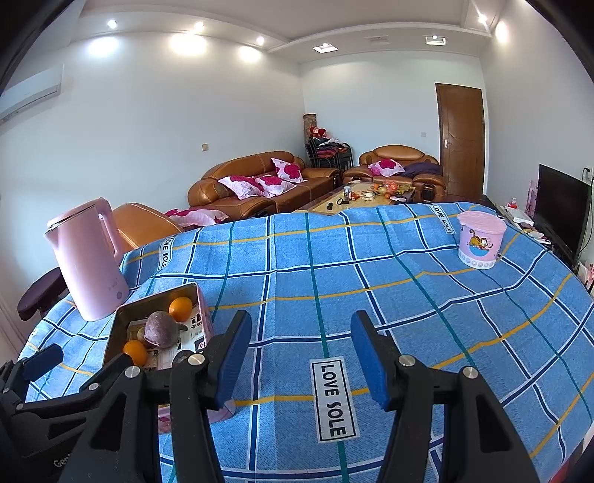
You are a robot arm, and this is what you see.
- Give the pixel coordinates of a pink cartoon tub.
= 479,238
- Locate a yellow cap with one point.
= not in the image
